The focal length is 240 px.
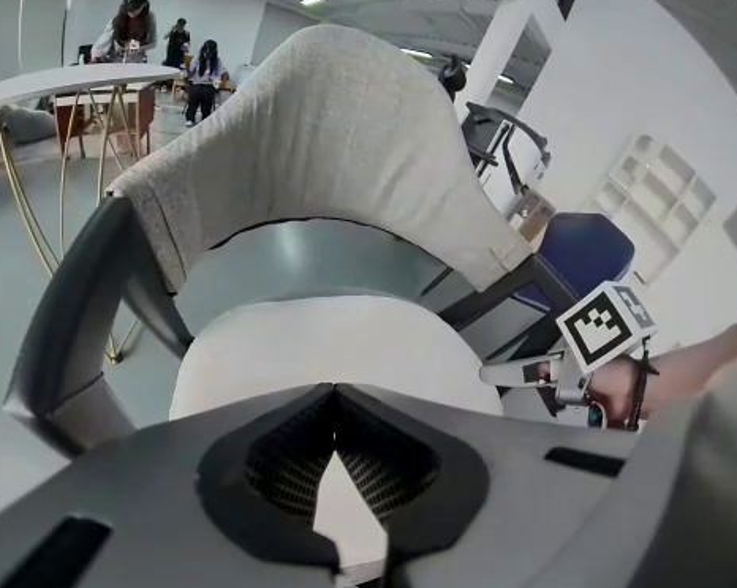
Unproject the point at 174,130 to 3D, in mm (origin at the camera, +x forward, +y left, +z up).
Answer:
(1785, 2166, 1860)

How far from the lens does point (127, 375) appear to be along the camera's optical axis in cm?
42.0

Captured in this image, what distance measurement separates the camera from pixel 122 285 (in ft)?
0.288

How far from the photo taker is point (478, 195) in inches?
13.25

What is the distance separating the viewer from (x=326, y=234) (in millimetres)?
1244

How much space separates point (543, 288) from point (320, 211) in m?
0.344

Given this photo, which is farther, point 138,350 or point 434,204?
point 138,350

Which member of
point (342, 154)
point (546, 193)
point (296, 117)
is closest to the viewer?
point (296, 117)

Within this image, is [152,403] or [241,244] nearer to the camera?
[152,403]

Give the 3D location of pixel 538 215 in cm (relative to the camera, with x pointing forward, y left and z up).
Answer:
(199.3, -162.9, 69.3)

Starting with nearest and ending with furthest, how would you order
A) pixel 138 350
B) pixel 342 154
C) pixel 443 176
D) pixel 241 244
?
pixel 342 154 → pixel 443 176 → pixel 138 350 → pixel 241 244

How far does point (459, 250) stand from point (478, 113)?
6.029 feet

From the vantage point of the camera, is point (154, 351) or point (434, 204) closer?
point (434, 204)

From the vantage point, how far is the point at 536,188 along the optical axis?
2.289m

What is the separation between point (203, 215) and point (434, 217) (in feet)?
1.057

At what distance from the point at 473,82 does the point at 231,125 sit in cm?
271.7

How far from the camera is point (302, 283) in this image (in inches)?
37.26

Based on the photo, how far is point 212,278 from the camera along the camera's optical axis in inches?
29.24

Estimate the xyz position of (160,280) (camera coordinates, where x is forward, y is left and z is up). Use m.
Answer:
(0.129, 0.144, 0.006)

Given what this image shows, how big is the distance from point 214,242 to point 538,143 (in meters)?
2.160

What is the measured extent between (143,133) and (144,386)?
172.8 centimetres

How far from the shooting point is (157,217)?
102 millimetres

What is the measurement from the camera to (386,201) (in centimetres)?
35.7
